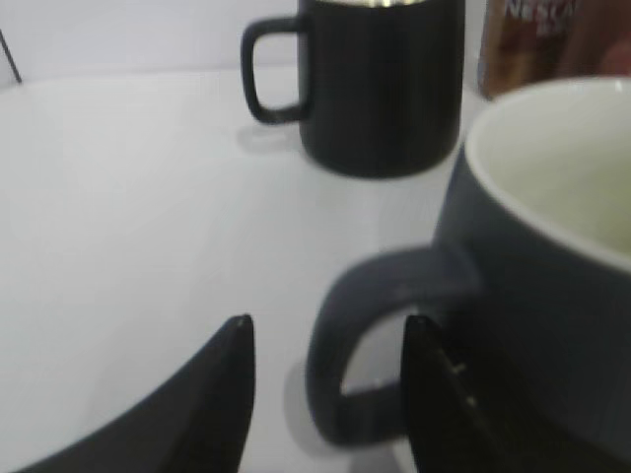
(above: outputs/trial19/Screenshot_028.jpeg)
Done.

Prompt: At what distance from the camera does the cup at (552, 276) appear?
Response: Roughly 3.3 inches.

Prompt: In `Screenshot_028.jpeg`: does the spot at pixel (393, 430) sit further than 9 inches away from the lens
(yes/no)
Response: No.

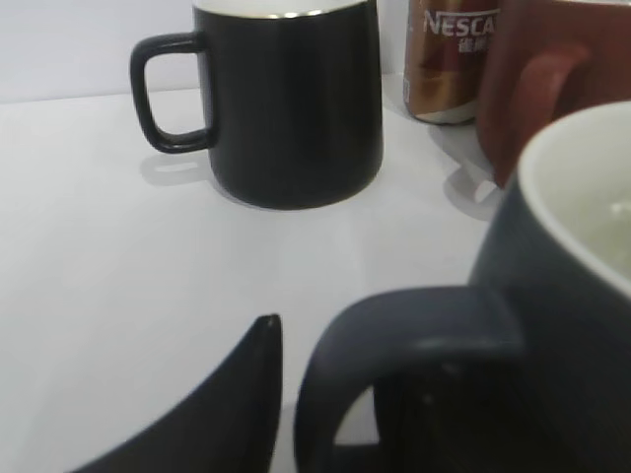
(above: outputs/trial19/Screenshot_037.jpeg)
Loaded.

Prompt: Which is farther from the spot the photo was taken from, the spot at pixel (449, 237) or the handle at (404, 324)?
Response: Probably the spot at pixel (449, 237).

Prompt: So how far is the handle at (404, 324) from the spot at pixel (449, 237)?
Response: Approximately 4.8 inches.

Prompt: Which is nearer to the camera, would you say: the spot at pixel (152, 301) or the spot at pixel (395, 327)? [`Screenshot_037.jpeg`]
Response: That would be the spot at pixel (395, 327).

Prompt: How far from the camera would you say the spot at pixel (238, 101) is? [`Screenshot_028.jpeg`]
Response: That's 13.4 inches.

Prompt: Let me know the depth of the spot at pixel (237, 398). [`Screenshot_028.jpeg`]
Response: Close to 3.9 inches.

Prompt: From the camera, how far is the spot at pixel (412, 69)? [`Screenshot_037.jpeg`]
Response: It's roughly 11.5 inches from the lens.

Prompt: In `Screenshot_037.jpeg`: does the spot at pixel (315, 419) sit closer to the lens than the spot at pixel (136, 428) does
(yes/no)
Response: Yes.

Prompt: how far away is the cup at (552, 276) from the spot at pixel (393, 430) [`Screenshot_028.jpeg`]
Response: It's about 2.5 inches.

